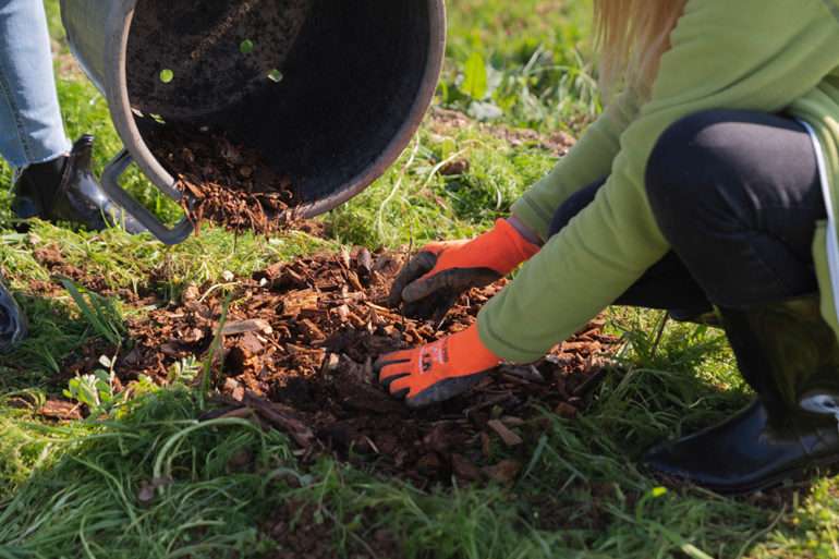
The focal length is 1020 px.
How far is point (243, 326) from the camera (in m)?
2.254
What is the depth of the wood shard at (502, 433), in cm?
191.6
